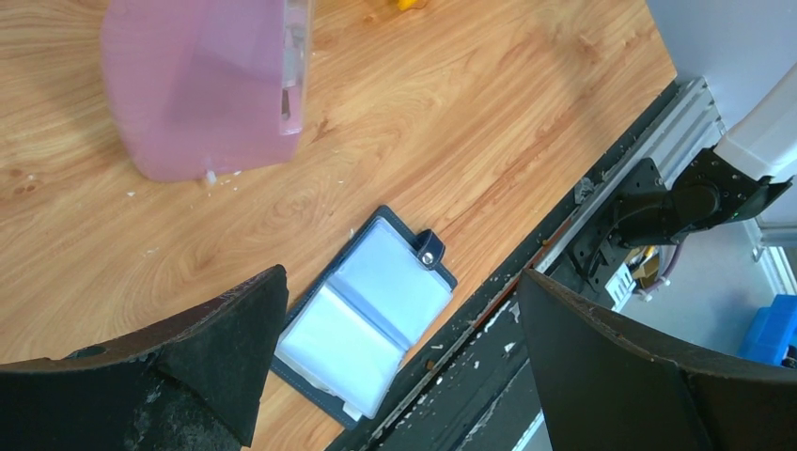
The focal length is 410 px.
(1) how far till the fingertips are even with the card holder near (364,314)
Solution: Approx. 7.2 centimeters.
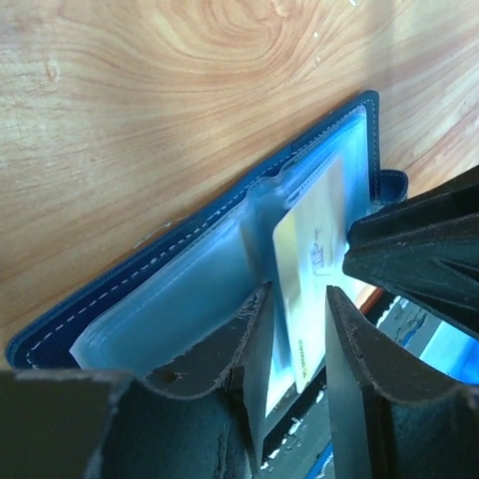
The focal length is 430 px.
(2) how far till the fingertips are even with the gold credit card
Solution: Approx. 2.1 centimeters.
